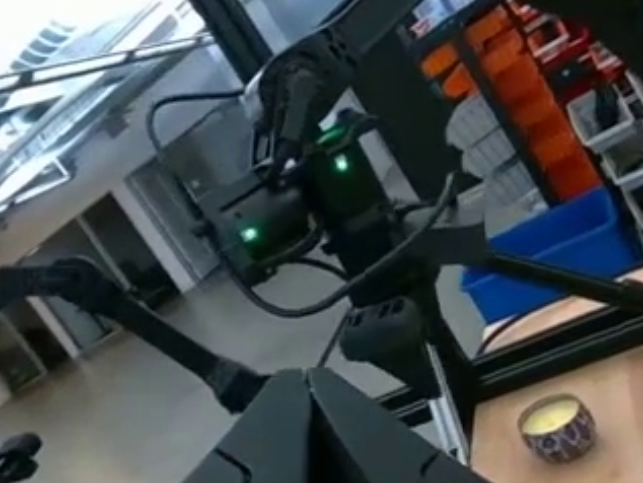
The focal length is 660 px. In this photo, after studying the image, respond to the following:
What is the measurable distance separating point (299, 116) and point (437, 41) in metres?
2.61

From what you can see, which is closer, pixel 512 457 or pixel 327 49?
pixel 327 49

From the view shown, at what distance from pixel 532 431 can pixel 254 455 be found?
597 mm

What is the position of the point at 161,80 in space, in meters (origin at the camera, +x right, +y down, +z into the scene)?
(-1.406, -1.394, 5.625)

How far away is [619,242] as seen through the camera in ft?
7.57

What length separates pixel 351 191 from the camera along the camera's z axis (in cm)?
49.8

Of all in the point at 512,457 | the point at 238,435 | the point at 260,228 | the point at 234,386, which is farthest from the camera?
the point at 234,386

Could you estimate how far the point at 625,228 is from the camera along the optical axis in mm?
2345

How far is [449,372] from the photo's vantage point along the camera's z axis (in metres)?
0.77

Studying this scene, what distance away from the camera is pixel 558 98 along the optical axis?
251.1cm

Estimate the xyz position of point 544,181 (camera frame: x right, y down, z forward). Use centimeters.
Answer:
(93.4, -24.8, 294.5)

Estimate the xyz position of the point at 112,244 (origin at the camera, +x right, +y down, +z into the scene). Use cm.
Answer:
(-185.0, 2.7, 558.5)

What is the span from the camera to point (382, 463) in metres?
0.07

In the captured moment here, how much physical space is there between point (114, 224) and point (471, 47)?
3.71m

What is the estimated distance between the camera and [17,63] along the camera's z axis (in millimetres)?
4378

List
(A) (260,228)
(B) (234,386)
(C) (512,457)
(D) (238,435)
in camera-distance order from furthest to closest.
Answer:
1. (B) (234,386)
2. (C) (512,457)
3. (A) (260,228)
4. (D) (238,435)

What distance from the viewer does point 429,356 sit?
0.50 meters

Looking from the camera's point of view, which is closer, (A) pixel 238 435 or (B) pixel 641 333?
(A) pixel 238 435

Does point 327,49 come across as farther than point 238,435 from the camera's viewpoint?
Yes

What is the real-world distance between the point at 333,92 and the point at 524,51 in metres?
2.49

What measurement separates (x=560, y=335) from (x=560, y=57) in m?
1.98

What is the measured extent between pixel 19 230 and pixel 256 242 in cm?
556.2

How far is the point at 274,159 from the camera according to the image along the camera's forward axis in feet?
1.57
